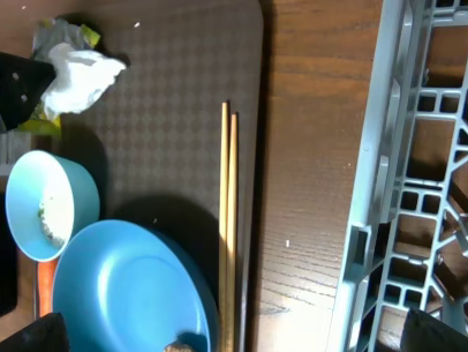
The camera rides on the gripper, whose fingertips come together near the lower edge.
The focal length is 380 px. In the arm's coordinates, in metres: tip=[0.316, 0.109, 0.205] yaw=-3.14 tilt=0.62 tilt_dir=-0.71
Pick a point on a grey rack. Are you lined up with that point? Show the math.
Grey rack: at (365, 270)
Going straight down, the gripper lands at: (344, 265)
Offset right in the picture ≈ 0.007 m
Offset up in the picture ≈ -0.006 m
Picture right, in the arm's axes = (cos(yaw), sin(yaw)) = (cos(-3.14), sin(-3.14)) = (-1.000, -0.002)
Picture up, in the arm's axes = (-sin(yaw), cos(yaw)) = (0.002, -1.000)
Move = offset right · picture right + offset up · picture up = 0.007 · (-1.000, -0.002) + (-0.006) · (0.002, -1.000) = (-0.007, 0.006) m
Target = tip + move = (0.316, 0.109) + (-0.007, 0.006) = (0.309, 0.115) m
Distance to move = √((-0.007)² + 0.006²) = 0.009 m
Lined up (within 0.02 m)? 0.009 < 0.02, so yes
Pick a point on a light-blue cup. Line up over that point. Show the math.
Light-blue cup: at (40, 171)
Going straight down, the gripper lands at: (344, 265)
Offset right in the picture ≈ -0.356 m
Offset up in the picture ≈ 0.061 m
Picture right, in the arm's axes = (cos(yaw), sin(yaw)) = (cos(-3.14), sin(-3.14)) = (-1.000, -0.002)
Picture up, in the arm's axes = (-sin(yaw), cos(yaw)) = (0.002, -1.000)
Move = offset right · picture right + offset up · picture up = -0.356 · (-1.000, -0.002) + 0.061 · (0.002, -1.000) = (0.356, -0.060) m
Target = tip + move = (0.316, 0.109) + (0.356, -0.060) = (0.672, 0.049) m
Distance to move = √(0.356² + (-0.060)²) = 0.361 m
Lined up to begin with (within 0.02 m)? 0.361 ≥ 0.02, so no
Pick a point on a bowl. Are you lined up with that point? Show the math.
Bowl: at (133, 300)
Going straight down, the gripper lands at: (344, 265)
Offset right in the picture ≈ -0.243 m
Offset up in the picture ≈ -0.078 m
Picture right, in the arm's axes = (cos(yaw), sin(yaw)) = (cos(-3.14), sin(-3.14)) = (-1.000, -0.002)
Picture up, in the arm's axes = (-sin(yaw), cos(yaw)) = (0.002, -1.000)
Move = offset right · picture right + offset up · picture up = -0.243 · (-1.000, -0.002) + (-0.078) · (0.002, -1.000) = (0.243, 0.078) m
Target = tip + move = (0.316, 0.109) + (0.243, 0.078) = (0.559, 0.187) m
Distance to move = √(0.243² + 0.078²) = 0.255 m
Lined up (within 0.02 m)? 0.255 ≥ 0.02, so no
